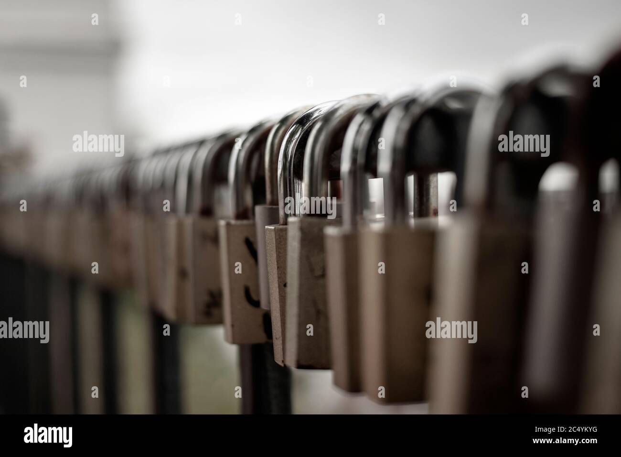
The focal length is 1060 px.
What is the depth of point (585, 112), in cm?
18.2
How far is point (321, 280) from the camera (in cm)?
24.7
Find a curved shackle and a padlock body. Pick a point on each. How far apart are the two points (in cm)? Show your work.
Curved shackle: pixel (519, 141), depth ≈ 19.3 cm
Padlock body: pixel (482, 303), depth ≈ 19.1 cm
Offset across the image ≈ 3.0 cm
Depth offset = 19.3 − 19.1 = 0.2 cm
Total distance = √(offset across the image² + depth offset²) = √(3.0² + 0.2²) = 3.0 cm
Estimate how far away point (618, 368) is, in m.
0.19
